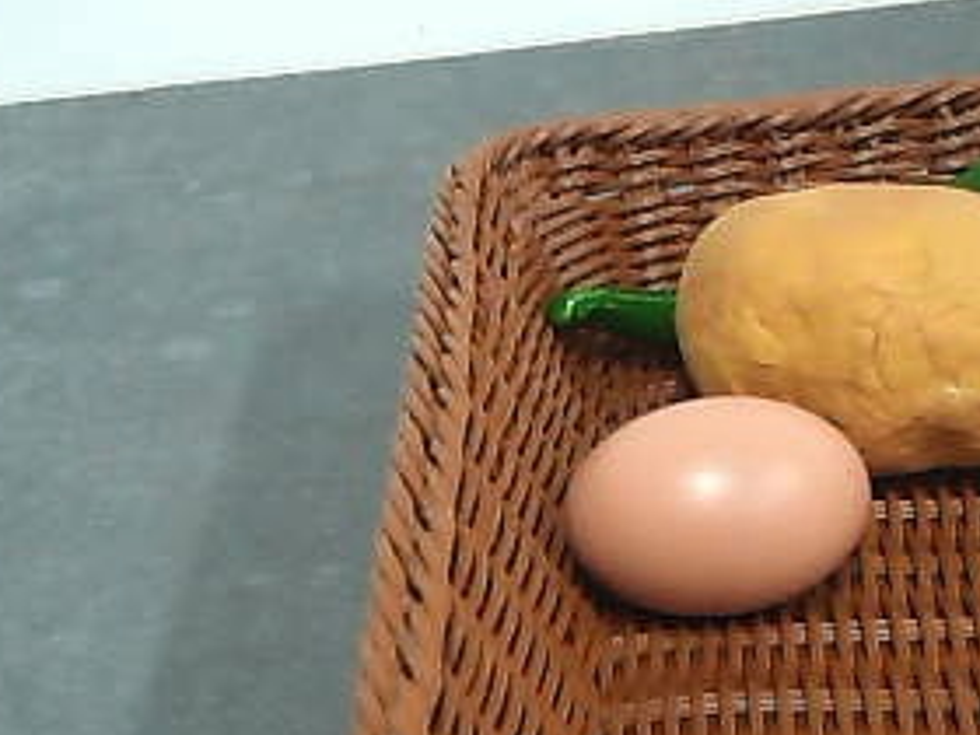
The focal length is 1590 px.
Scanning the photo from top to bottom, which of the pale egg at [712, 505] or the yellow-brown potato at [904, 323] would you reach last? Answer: The pale egg.
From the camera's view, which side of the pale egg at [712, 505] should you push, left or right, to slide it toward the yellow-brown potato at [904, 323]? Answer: Left.
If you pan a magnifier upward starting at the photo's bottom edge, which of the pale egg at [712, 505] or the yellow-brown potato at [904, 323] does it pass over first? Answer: The pale egg.
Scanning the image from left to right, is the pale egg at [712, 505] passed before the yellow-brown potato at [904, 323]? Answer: Yes.
